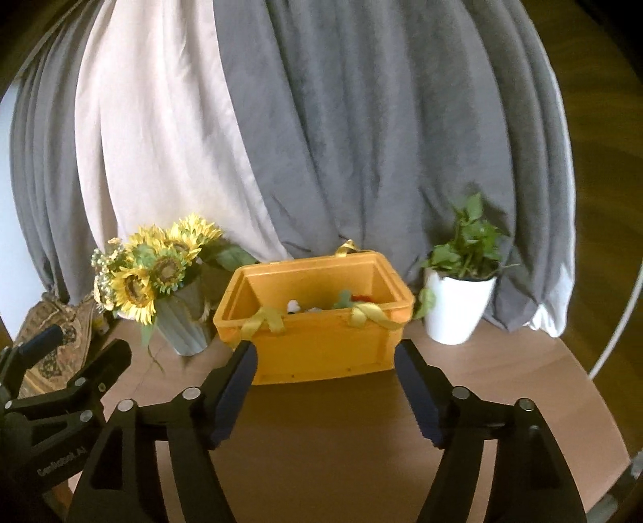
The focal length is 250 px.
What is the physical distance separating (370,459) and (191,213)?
53.1 centimetres

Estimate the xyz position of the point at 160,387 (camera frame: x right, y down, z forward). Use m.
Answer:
(-0.320, 0.213, 0.367)

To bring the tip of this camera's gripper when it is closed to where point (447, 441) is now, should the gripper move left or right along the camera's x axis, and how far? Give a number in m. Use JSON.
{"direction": "right", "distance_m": 0.035}

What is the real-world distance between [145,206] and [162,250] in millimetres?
194

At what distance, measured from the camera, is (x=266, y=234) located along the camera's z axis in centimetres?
53.4

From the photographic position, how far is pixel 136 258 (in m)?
0.299

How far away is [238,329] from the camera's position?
31.5 cm

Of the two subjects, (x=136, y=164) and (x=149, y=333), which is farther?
(x=136, y=164)

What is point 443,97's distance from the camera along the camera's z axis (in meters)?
0.328

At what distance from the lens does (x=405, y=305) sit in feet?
1.073

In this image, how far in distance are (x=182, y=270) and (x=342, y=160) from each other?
0.330 meters

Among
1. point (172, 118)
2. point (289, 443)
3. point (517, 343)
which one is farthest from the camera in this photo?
point (517, 343)

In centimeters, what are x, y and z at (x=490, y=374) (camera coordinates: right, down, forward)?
(29.3, 17.3, 34.6)

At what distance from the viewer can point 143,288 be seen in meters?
0.288

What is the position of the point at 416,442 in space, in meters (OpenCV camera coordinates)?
(0.126, 0.228, 0.270)

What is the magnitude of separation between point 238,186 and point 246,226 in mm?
85

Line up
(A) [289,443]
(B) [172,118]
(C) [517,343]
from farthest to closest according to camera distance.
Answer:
(C) [517,343]
(B) [172,118]
(A) [289,443]

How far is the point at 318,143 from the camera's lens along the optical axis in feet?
1.305

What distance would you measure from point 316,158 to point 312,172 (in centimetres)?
3.1

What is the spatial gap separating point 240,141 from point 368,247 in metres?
0.358

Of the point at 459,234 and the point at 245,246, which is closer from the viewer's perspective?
the point at 459,234

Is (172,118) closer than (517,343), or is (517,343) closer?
(172,118)

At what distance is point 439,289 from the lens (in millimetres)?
379

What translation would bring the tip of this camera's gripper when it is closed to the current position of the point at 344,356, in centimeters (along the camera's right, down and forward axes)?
(2.8, 8.8, 24.6)

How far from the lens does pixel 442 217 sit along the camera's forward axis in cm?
48.1

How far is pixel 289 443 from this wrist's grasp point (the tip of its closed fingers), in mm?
258

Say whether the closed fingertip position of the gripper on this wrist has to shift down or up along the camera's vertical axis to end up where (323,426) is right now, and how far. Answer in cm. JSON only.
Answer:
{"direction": "down", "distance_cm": 17.9}
